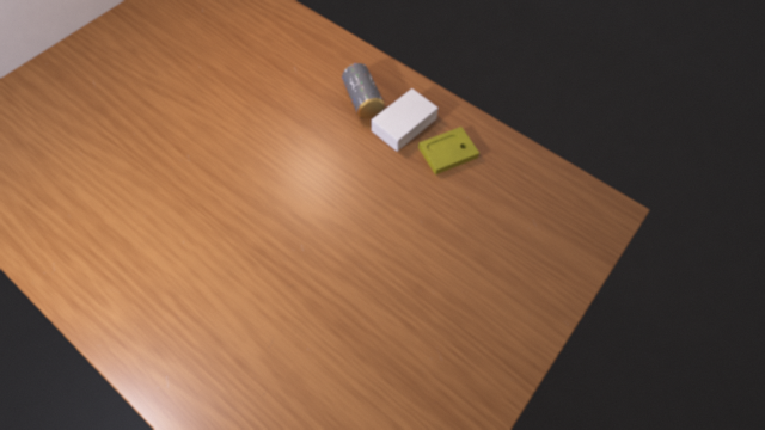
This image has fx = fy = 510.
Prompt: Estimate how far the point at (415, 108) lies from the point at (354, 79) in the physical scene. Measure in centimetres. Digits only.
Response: 15.5

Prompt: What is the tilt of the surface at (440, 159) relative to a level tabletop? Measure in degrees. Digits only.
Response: 1

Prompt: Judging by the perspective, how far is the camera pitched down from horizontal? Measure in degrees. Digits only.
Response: 61

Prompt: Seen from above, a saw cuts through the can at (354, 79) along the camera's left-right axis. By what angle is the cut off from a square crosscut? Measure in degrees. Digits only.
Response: 21

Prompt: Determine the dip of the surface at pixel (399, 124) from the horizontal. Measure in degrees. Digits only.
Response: 0

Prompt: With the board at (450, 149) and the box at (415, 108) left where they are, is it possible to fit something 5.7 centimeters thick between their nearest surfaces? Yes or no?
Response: No.

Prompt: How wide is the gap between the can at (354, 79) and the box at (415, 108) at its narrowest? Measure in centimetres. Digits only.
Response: 1.2

